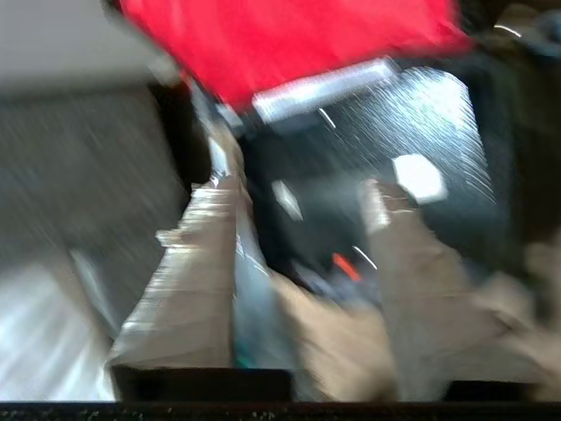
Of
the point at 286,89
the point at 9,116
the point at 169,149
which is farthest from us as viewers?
the point at 169,149

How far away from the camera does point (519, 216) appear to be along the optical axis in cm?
29.4

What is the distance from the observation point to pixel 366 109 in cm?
34.3

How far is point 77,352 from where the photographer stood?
0.63 meters

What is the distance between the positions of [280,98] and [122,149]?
14.53 inches

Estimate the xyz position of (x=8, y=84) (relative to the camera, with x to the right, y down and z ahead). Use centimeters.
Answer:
(-41.4, -19.2, 55.5)

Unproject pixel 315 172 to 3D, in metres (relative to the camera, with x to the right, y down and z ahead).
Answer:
(0.037, -0.040, 0.404)

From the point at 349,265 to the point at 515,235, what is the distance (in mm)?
164

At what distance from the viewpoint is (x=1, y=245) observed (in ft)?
1.77

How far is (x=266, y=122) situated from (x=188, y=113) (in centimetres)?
36.6

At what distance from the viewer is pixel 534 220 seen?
0.31 m

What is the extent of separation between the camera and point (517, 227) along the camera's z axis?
0.29 metres

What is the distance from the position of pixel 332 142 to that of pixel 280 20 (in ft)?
0.40

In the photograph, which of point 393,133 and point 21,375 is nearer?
point 393,133

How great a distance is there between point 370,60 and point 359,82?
2.3cm

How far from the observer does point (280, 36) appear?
0.34 metres

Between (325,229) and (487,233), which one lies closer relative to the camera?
(487,233)

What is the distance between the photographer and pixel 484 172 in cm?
29.2

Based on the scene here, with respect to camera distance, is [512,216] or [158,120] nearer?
[512,216]

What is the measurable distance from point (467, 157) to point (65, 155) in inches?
22.64

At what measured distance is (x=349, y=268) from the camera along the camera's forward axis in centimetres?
41.7

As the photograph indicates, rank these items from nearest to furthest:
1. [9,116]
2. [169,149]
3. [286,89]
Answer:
[286,89] < [9,116] < [169,149]

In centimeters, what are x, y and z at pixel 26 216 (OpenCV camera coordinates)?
(-38.9, 0.9, 55.9)
